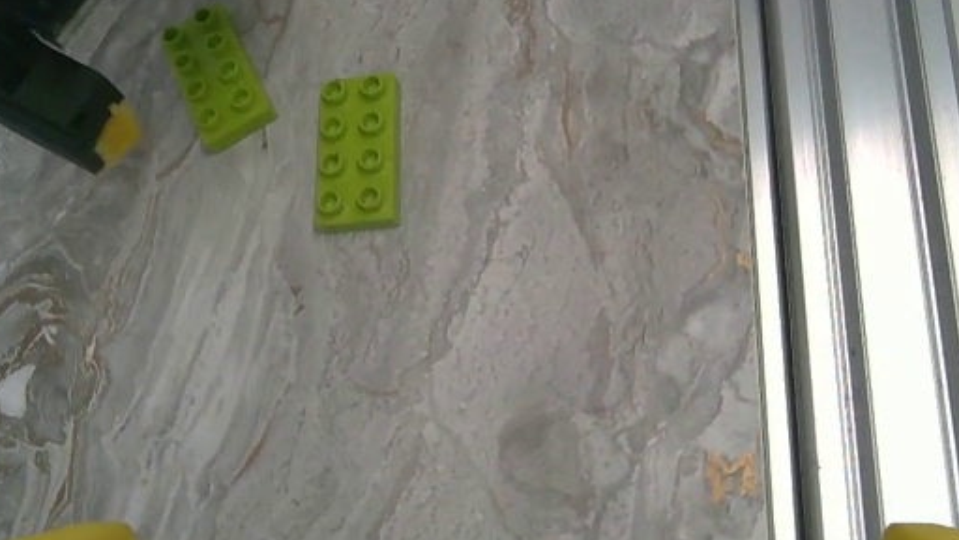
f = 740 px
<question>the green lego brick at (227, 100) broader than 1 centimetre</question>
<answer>Yes.</answer>
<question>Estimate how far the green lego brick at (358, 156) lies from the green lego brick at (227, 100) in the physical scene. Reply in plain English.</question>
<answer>I get 7.1 centimetres.</answer>
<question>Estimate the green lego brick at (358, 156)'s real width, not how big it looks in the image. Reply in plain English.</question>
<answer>The green lego brick at (358, 156): about 3.4 centimetres.</answer>
